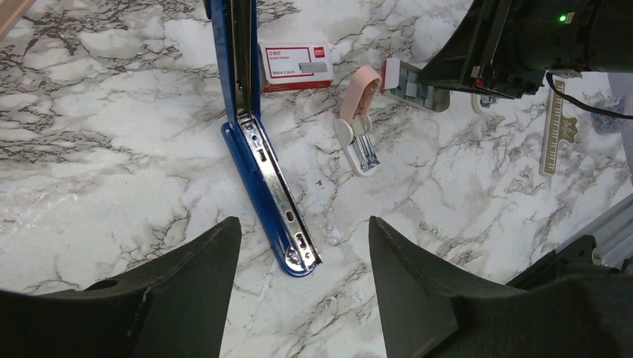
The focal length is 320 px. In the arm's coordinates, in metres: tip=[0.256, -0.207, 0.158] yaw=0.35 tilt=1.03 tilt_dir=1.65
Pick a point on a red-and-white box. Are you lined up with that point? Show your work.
Red-and-white box: at (295, 63)
Going straight down, the gripper lands at: (240, 219)
Error right in the image ≈ 0.042 m
Error up in the image ≈ 0.140 m
Image right, in the arm's axes = (cos(yaw), sin(yaw)) = (cos(0.35), sin(0.35)) = (0.939, 0.343)
Image up, in the arm's axes = (-sin(yaw), cos(yaw)) = (-0.343, 0.939)
Move = error right · image right + error up · image up = 0.042 · (0.939, 0.343) + 0.140 · (-0.343, 0.939) = (-0.009, 0.146) m
Goal = tip + move = (0.256, -0.207) + (-0.009, 0.146) = (0.247, -0.061) m
Distance to move = √((-0.009)² + 0.146²) = 0.146 m
Lined up (within 0.02 m)? 0.146 ≥ 0.02, so no
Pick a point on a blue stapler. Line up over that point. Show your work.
Blue stapler: at (231, 14)
Going straight down, the gripper lands at: (240, 219)
Error right in the image ≈ -0.029 m
Error up in the image ≈ 0.118 m
Image right, in the arm's axes = (cos(yaw), sin(yaw)) = (cos(0.35), sin(0.35)) = (0.939, 0.343)
Image up, in the arm's axes = (-sin(yaw), cos(yaw)) = (-0.343, 0.939)
Move = error right · image right + error up · image up = -0.029 · (0.939, 0.343) + 0.118 · (-0.343, 0.939) = (-0.068, 0.101) m
Goal = tip + move = (0.256, -0.207) + (-0.068, 0.101) = (0.188, -0.106) m
Distance to move = √((-0.068)² + 0.101²) = 0.122 m
Lined up before moving (within 0.02 m)? 0.122 ≥ 0.02, so no
